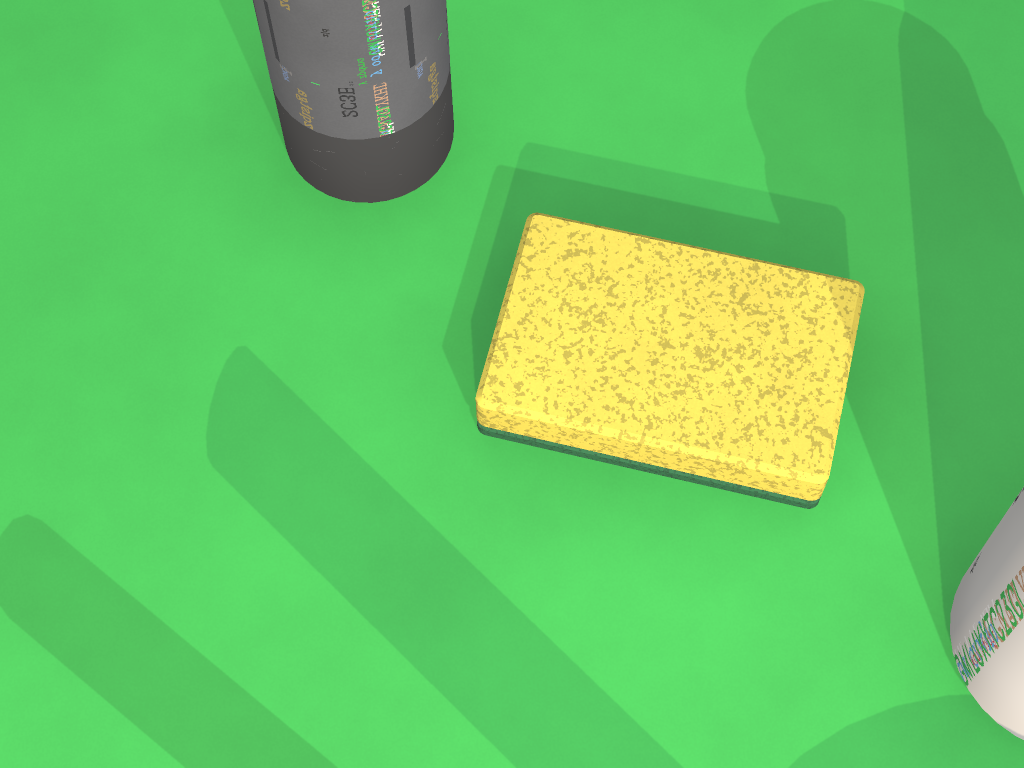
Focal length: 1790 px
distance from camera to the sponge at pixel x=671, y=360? Approximately 56.5 centimetres
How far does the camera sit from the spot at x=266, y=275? Approximately 60.7 centimetres
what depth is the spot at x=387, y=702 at Approximately 54.4 centimetres
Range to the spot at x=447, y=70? Approximately 59.0 centimetres
